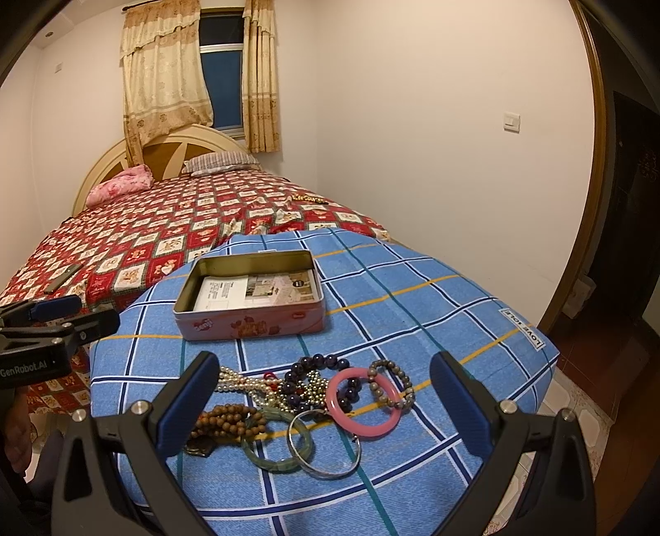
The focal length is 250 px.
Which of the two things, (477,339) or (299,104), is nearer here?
(477,339)

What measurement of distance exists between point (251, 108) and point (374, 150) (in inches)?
48.31

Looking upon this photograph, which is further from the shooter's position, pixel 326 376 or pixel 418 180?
pixel 418 180

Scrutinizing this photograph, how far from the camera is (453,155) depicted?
43.79 inches

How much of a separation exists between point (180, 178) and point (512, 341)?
7.726 feet

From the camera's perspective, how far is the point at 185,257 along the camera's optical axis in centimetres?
51.9

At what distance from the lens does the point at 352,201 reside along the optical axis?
211.4 cm

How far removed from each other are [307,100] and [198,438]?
278.6 centimetres

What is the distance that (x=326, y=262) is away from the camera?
46.8 cm

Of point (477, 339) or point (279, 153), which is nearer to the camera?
point (477, 339)

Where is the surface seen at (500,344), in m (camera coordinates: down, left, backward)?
(0.082, -0.236, -0.264)

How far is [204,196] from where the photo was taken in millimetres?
1071

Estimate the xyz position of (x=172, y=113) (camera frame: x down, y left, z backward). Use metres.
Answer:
(-1.458, 1.297, -1.534)

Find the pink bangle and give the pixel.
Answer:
(365, 402)

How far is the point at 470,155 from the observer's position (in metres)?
1.015

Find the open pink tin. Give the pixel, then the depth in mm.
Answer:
(252,298), 379 mm

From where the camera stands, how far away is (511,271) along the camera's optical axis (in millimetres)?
1001

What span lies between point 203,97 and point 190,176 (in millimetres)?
801

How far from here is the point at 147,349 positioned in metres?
0.267
